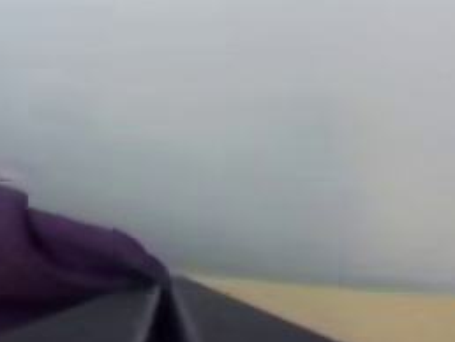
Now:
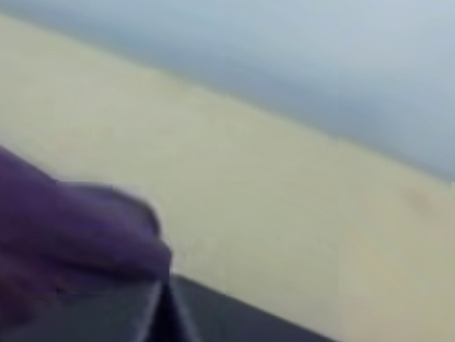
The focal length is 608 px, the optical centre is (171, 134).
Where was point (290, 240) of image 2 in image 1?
out of view
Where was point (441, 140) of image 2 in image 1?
[242, 240]
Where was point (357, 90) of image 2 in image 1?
[149, 214]
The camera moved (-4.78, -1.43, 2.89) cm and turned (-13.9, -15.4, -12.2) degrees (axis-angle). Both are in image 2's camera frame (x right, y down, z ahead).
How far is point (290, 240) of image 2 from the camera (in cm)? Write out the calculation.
In image 1: out of view, so can't triangulate
Depth by eye ≈ 54.4 cm
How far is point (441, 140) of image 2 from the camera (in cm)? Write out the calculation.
In image 1: (242, 240)
Lens distortion: too large to triangulate
Depth by eye ≈ 64.2 cm
